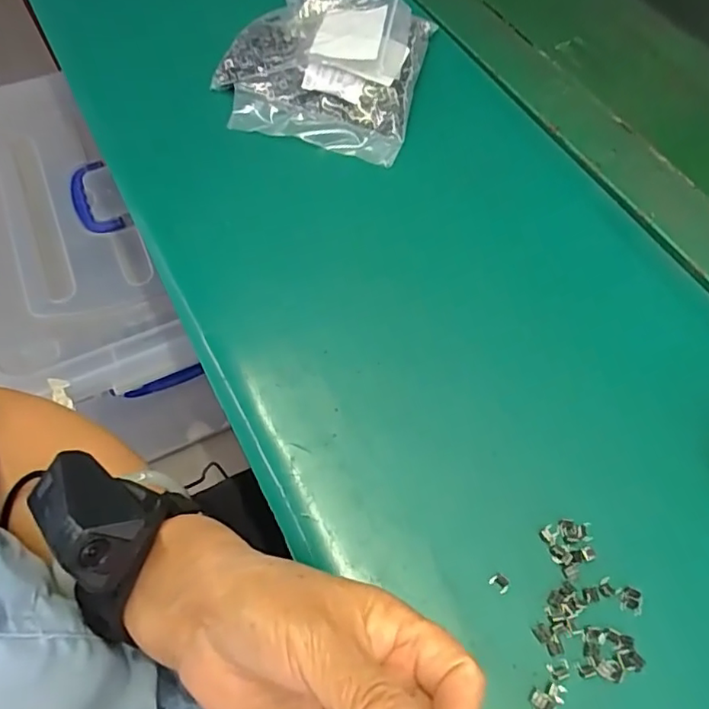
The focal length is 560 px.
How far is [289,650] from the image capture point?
19.9 cm

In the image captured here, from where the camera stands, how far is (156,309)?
763mm

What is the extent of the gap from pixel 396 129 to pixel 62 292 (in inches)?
22.51

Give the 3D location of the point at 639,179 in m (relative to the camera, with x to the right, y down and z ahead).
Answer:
(0.206, -0.127, 0.394)

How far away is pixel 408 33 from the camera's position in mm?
437

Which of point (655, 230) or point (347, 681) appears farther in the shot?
point (655, 230)

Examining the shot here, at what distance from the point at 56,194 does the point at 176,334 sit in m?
0.337

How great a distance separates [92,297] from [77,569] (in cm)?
63.8

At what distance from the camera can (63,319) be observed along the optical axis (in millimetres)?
762

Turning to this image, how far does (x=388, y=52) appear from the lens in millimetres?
413

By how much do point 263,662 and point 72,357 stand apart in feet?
2.101

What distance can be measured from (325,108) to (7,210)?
0.627 meters

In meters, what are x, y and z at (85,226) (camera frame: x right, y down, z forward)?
(-0.400, -0.192, 0.841)

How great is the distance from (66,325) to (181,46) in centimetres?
61.9

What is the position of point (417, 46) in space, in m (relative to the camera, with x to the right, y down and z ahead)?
(0.052, -0.251, 0.449)

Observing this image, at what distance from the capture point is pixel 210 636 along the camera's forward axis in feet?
0.717

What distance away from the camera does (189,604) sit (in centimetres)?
22.8

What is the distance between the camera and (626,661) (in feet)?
0.815

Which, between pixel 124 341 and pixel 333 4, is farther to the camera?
pixel 124 341

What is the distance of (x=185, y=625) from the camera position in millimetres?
227

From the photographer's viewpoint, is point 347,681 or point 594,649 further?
point 594,649

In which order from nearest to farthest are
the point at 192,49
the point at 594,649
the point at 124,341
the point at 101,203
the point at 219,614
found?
the point at 219,614, the point at 594,649, the point at 124,341, the point at 101,203, the point at 192,49

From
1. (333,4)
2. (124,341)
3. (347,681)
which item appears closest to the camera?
(347,681)
